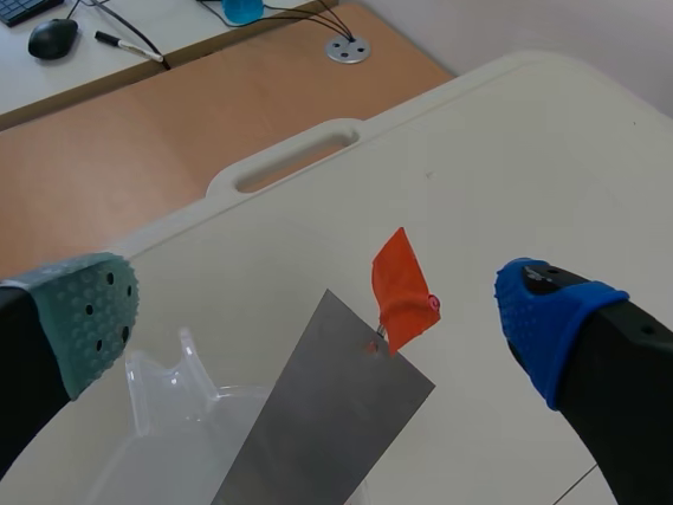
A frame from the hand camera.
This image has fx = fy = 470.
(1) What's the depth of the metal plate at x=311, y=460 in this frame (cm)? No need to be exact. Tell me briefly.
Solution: 15 centimetres or so.
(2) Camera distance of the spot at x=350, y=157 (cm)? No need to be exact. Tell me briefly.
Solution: 35 centimetres from the camera.
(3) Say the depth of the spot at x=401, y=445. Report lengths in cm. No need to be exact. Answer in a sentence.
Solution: Its depth is about 24 centimetres.
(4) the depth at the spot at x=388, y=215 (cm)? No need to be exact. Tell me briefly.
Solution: 32 centimetres, roughly.
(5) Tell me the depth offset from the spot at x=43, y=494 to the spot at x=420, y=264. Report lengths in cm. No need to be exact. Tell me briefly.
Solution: Estimated 7 centimetres.
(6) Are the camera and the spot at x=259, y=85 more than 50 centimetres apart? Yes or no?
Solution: yes
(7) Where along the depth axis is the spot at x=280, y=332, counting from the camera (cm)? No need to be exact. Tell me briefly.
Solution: Looks like 28 centimetres.
